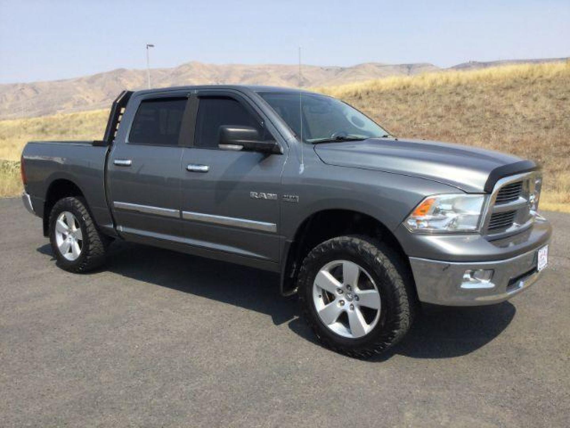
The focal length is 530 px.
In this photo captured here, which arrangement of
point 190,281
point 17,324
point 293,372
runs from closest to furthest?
point 293,372
point 17,324
point 190,281

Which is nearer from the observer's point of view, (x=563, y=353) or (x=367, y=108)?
(x=563, y=353)

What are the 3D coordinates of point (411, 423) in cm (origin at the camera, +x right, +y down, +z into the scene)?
(70, 115, 294)

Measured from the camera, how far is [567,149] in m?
19.6

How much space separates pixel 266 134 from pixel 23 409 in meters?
2.50

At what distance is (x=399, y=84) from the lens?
32.9 metres

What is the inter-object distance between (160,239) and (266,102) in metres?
1.65

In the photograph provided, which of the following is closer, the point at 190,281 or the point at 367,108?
the point at 190,281

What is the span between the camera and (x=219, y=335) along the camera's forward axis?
4.11m

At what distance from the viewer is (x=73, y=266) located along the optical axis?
572 cm

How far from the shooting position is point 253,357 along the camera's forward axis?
3738 millimetres

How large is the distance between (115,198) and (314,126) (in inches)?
84.1

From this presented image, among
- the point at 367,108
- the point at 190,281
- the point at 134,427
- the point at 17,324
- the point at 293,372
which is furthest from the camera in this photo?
the point at 367,108

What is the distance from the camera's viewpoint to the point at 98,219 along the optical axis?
5500 millimetres

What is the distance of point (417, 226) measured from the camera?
336cm

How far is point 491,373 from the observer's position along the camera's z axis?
351 cm

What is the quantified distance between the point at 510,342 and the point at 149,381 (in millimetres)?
2614

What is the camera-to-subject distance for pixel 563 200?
12.2m

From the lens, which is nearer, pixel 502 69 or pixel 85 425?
pixel 85 425

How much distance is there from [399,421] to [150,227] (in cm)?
299

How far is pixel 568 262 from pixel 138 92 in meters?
5.06

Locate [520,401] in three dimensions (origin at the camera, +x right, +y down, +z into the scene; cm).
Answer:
(139, 111, 315)

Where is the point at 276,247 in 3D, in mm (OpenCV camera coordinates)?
(-63, 262, 4125)
